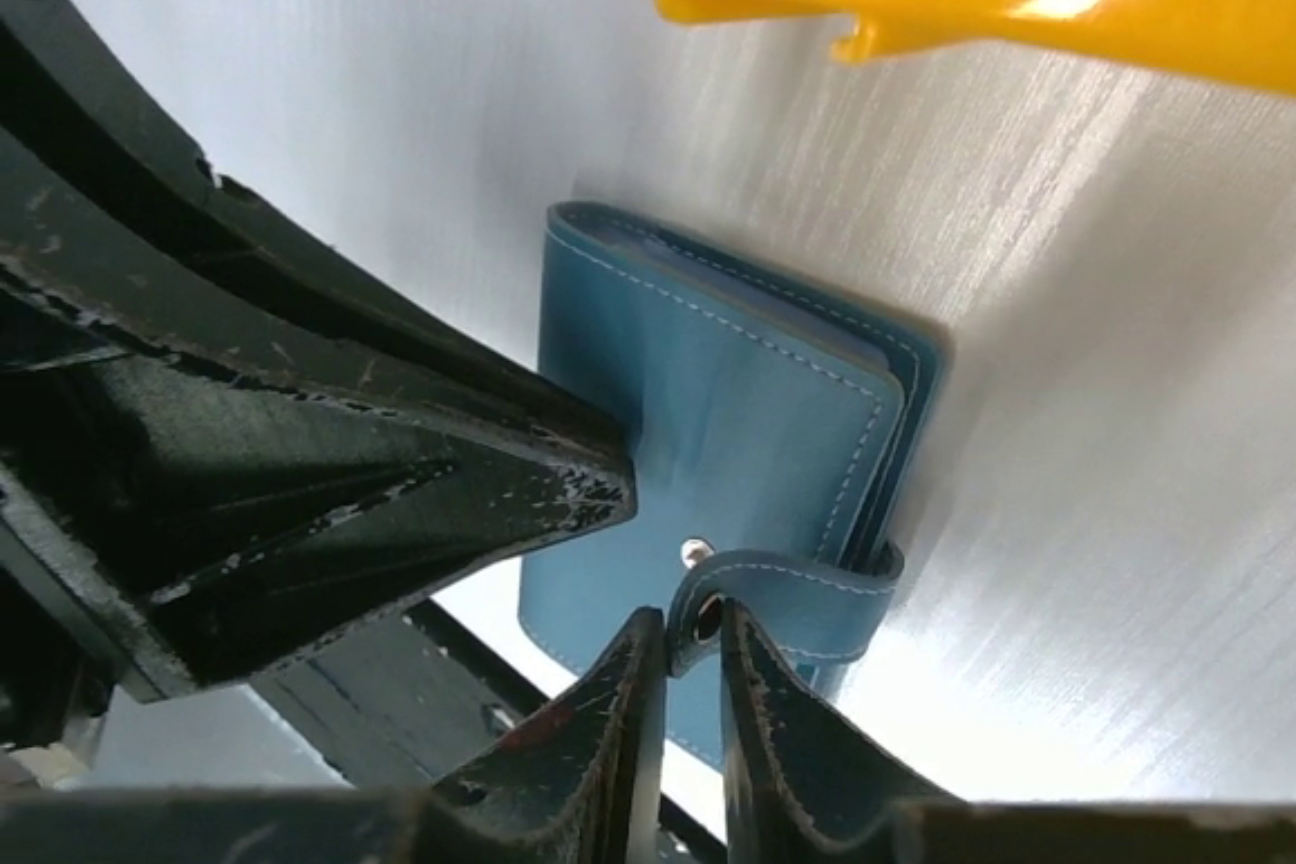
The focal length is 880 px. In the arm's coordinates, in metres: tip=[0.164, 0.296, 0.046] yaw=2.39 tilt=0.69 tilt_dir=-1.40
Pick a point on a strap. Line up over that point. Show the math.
Strap: pixel (822, 609)
Spot straight below the gripper: (762, 564)
Error right in the picture ≈ 0.015 m
Error up in the picture ≈ -0.002 m
Picture right, in the arm's axes = (cos(yaw), sin(yaw)) = (cos(2.39), sin(2.39)) = (-0.731, 0.683)
Picture up, in the arm's axes = (-sin(yaw), cos(yaw)) = (-0.683, -0.731)
Move = error right · picture right + error up · picture up = 0.015 · (-0.731, 0.683) + (-0.002) · (-0.683, -0.731) = (-0.010, 0.012) m
Target = tip + move = (0.164, 0.296) + (-0.010, 0.012) = (0.154, 0.308) m
Length of the move = √((-0.010)² + 0.012²) = 0.016 m
Lined up before the move (within 0.02 m)? 0.016 < 0.02, so yes
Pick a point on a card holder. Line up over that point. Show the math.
Card holder: pixel (768, 397)
Spot straight below the gripper: (762, 564)
Error right in the picture ≈ 0.001 m
Error up in the picture ≈ 0.034 m
Picture right, in the arm's axes = (cos(yaw), sin(yaw)) = (cos(2.39), sin(2.39)) = (-0.731, 0.683)
Picture up, in the arm's axes = (-sin(yaw), cos(yaw)) = (-0.683, -0.731)
Move = error right · picture right + error up · picture up = 0.001 · (-0.731, 0.683) + 0.034 · (-0.683, -0.731) = (-0.024, -0.024) m
Target = tip + move = (0.164, 0.296) + (-0.024, -0.024) = (0.140, 0.272) m
Length of the move = √((-0.024)² + (-0.024)²) = 0.034 m
Lined up before the move (within 0.02 m)? 0.034 ≥ 0.02, so no
